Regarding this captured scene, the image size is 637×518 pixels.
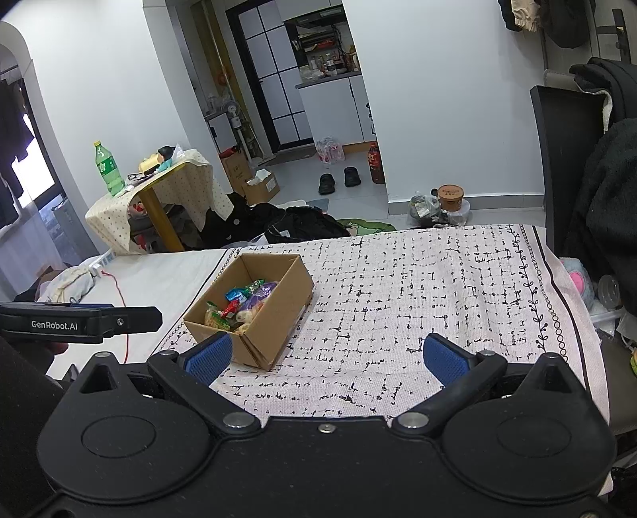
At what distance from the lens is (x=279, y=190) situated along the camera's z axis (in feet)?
7.929

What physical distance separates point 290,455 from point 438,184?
165.1 cm

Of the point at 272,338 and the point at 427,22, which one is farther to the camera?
the point at 427,22

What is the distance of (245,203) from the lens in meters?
1.781

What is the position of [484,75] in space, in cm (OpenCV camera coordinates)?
(75.0, -88.7, 105.2)

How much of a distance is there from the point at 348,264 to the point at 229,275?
25.7cm

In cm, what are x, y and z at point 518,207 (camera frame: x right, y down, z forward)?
(108.3, -31.4, 140.8)

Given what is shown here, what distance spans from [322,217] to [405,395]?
121.8cm

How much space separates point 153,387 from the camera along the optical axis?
0.240 feet

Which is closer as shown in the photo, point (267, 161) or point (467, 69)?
point (467, 69)

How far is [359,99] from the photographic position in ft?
7.817

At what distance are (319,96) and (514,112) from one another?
1.835 meters

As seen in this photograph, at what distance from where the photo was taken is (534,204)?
53.58 inches

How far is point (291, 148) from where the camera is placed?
3399 mm

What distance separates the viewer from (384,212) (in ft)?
5.596

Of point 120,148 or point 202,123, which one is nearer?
point 120,148

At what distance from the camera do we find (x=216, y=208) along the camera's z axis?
1.324 m
